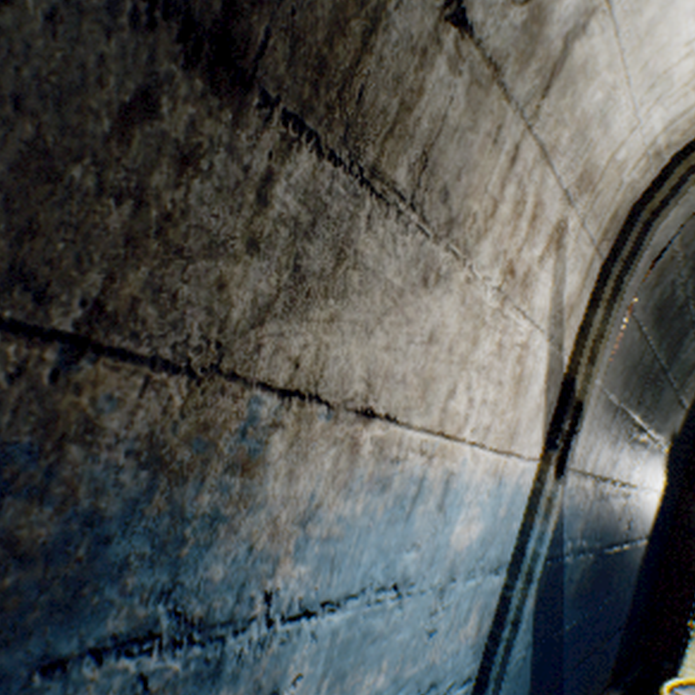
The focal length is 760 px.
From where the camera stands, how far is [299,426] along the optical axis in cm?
115

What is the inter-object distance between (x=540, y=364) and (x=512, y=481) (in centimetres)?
34

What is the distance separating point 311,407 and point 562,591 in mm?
2510

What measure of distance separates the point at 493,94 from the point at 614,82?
591mm

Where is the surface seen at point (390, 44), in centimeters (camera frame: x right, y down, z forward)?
(6, -44, 106)

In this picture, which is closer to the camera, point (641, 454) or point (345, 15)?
point (345, 15)

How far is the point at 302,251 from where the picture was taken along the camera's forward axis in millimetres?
1027

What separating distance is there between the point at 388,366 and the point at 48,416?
2.28ft

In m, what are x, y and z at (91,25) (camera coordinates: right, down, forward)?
(-0.23, -0.29, 0.66)

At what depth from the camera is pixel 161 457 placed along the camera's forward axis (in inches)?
35.6

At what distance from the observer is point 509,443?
2101 mm

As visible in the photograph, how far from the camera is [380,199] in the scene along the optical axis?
1.17m

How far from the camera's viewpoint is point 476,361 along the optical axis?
67.6 inches

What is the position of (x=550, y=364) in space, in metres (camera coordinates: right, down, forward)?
(0.60, 0.04, 2.26)

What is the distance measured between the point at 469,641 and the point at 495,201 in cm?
131

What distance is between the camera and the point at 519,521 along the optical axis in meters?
2.40

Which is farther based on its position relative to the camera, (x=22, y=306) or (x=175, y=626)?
(x=175, y=626)

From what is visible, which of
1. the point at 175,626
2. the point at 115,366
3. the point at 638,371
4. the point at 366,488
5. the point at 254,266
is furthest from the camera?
the point at 638,371

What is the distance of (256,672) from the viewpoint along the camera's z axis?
1.23m

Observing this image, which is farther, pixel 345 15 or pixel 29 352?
pixel 345 15

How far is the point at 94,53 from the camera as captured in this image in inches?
26.3

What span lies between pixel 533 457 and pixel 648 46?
1.22 metres

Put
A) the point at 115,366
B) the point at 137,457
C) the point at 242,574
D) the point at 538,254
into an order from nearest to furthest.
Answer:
the point at 115,366 → the point at 137,457 → the point at 242,574 → the point at 538,254
